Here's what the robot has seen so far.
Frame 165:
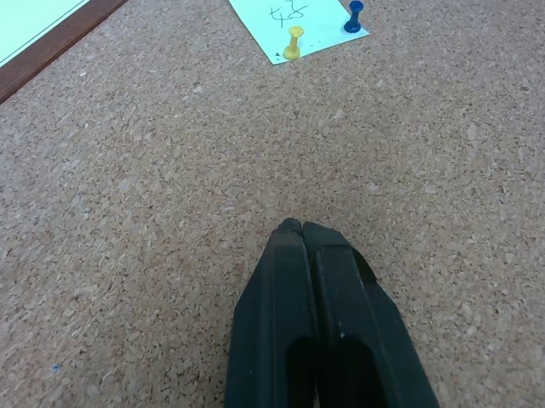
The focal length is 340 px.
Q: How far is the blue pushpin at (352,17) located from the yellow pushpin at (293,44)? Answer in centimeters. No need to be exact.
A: 3 centimeters
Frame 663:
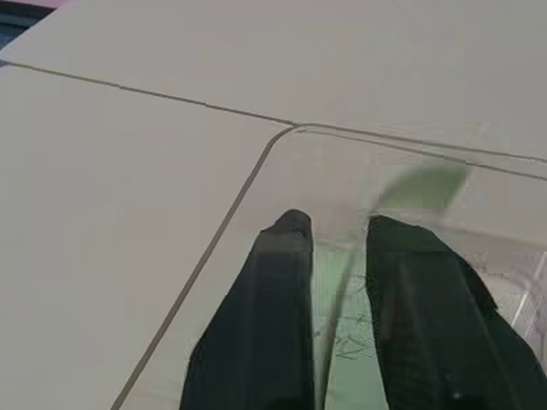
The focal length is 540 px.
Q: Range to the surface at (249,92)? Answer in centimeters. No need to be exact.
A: 32 centimeters
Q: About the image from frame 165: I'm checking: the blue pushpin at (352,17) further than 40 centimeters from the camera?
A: no
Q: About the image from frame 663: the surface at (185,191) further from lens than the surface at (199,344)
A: yes
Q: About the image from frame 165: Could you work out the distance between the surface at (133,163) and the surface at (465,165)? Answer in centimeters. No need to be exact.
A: 12 centimeters
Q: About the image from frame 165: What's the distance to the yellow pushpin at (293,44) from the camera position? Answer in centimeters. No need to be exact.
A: 15 centimeters
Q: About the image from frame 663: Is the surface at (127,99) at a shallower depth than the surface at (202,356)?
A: no
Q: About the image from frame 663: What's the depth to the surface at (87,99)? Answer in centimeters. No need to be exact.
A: 34 centimeters
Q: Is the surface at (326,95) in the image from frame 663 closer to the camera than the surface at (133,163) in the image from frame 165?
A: no
